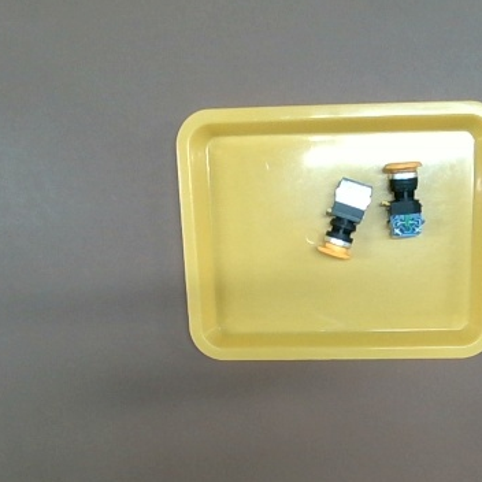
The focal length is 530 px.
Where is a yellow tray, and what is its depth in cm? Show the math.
Pixel: (262, 169)
Endpoints: (340, 105), (345, 357)
Size in the image = √((345 − 340)² + (357 − 105)²) = 252 px
Physical size ≈ 26.0 cm
Depth = focal length × physical size ÷ size in the image = 530 × 26.0 ÷ 252 = 54.7 cm
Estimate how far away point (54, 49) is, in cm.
55.1
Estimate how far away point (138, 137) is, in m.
0.565
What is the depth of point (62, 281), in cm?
60.4
